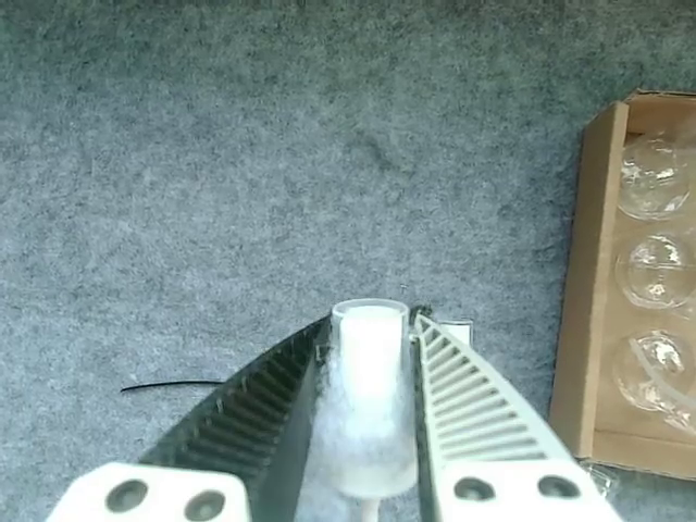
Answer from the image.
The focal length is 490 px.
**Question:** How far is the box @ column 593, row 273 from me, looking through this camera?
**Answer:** Close to 208 millimeters.

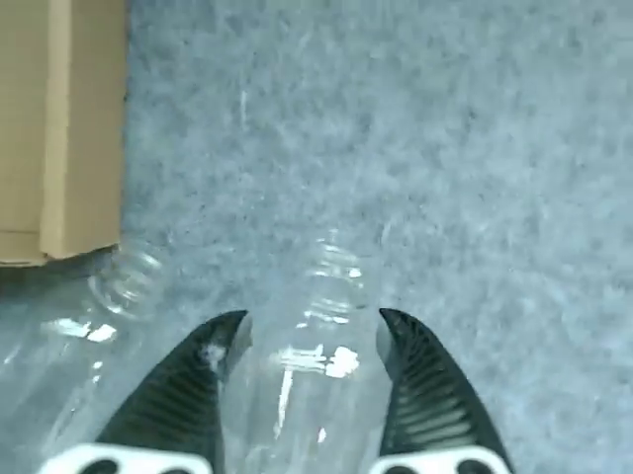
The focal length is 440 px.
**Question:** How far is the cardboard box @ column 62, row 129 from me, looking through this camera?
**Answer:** Close to 113 millimeters.

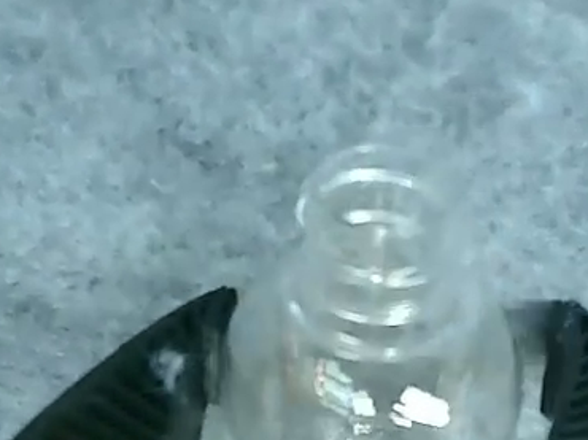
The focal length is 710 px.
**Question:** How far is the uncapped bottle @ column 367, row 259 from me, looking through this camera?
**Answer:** Close to 109 millimeters.

